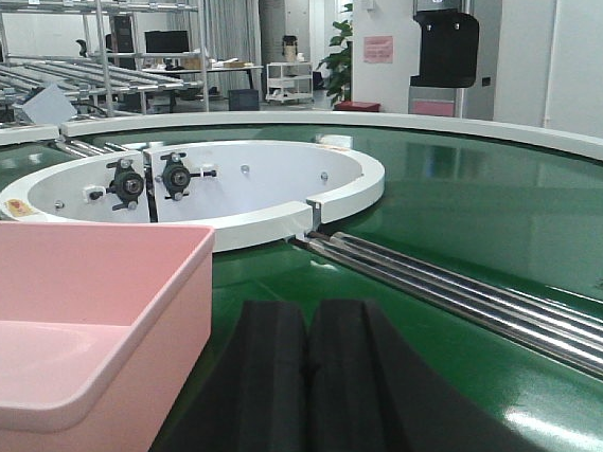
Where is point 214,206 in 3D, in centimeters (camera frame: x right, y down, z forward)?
(-19.2, -4.2, 116.1)

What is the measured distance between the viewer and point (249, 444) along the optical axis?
0.234 feet

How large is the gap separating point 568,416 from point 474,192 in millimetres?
567

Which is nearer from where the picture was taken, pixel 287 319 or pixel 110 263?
pixel 287 319

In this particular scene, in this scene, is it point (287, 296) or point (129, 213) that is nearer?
point (287, 296)

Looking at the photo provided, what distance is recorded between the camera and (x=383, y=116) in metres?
1.524

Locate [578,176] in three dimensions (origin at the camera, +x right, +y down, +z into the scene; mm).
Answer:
(512, -93, 968)

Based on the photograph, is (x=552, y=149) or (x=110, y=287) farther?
(x=552, y=149)

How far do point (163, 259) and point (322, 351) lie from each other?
1.326 feet

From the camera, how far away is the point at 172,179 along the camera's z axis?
1.104m

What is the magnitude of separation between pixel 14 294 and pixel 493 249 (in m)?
0.535

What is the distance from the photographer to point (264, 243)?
0.692m

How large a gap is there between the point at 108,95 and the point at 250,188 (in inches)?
52.74

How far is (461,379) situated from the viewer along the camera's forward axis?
41.5cm

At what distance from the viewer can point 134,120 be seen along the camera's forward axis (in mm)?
1513

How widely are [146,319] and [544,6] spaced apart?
314.4 centimetres

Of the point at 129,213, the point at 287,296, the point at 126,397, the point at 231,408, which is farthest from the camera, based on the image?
the point at 129,213

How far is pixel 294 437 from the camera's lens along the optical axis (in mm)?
74

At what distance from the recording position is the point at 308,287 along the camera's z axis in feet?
1.881

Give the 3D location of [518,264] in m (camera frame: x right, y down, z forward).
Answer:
(0.254, 0.044, 0.616)

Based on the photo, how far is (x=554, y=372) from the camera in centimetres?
42.0

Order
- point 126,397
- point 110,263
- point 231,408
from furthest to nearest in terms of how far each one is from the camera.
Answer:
point 110,263, point 126,397, point 231,408

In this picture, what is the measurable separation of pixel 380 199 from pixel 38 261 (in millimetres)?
536
